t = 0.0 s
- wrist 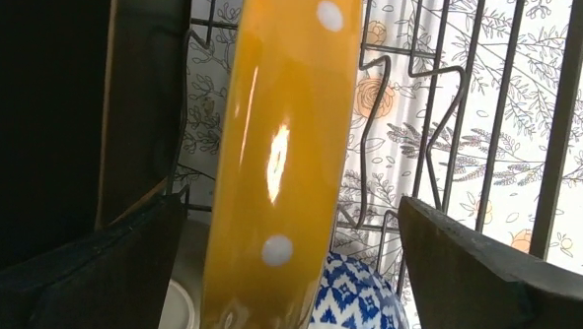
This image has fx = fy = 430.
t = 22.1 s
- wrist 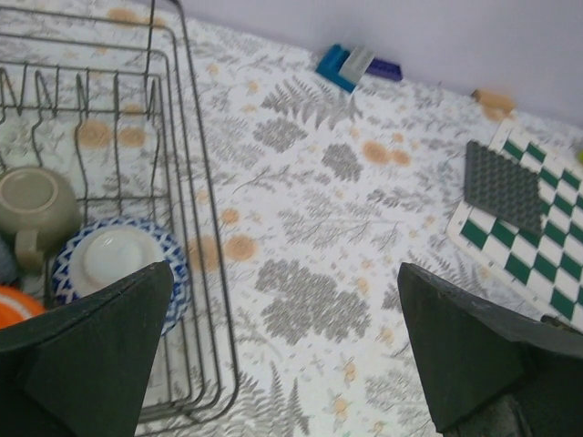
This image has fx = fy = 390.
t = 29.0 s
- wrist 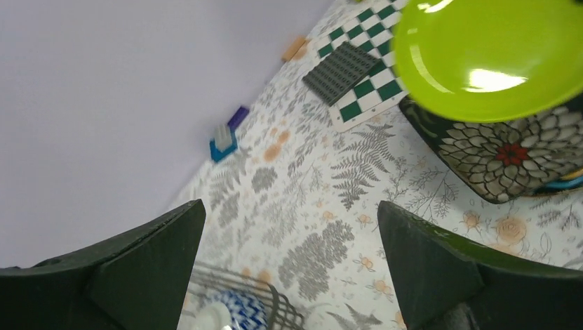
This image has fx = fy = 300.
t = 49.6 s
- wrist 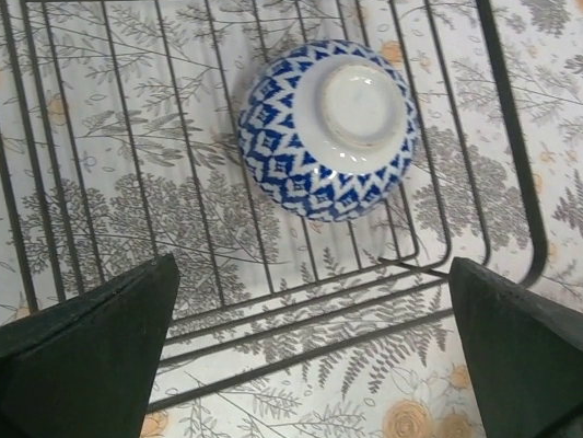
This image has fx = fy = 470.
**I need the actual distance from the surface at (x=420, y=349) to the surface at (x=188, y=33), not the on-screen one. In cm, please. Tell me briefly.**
Best guess: 27.2 cm.

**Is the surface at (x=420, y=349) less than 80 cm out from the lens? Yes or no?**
Yes.

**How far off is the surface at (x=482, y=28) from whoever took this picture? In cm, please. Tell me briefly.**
The depth is 34.9 cm.

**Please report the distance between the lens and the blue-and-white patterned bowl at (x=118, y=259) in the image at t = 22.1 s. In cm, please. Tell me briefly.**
Estimated at 29.2 cm.

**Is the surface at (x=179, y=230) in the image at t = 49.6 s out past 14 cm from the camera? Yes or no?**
Yes.

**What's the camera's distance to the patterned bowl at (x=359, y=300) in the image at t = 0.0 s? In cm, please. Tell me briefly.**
Close to 22.8 cm.

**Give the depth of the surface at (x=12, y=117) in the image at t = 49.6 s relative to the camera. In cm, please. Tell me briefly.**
It's about 27.5 cm away.

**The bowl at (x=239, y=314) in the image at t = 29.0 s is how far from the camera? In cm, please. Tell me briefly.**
The depth is 37.4 cm.

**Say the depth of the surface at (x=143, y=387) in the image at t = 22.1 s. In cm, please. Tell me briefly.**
Its depth is about 12.2 cm.

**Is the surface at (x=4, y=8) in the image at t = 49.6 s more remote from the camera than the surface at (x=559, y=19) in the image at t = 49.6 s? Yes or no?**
No.

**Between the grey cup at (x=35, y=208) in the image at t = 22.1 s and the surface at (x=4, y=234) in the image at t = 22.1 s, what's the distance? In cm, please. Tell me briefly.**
They're about 3.1 cm apart.

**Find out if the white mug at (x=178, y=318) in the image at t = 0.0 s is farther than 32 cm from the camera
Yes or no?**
No.

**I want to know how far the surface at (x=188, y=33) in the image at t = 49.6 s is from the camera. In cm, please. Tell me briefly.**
Its depth is about 31.0 cm.

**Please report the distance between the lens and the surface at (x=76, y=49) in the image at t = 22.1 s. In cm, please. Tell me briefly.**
The surface at (x=76, y=49) in the image at t = 22.1 s sits about 47.2 cm away.

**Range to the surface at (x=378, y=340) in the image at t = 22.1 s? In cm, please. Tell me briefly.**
I'd estimate 41.5 cm.

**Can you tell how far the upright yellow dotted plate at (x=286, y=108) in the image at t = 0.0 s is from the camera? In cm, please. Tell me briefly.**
Approximately 7.8 cm.

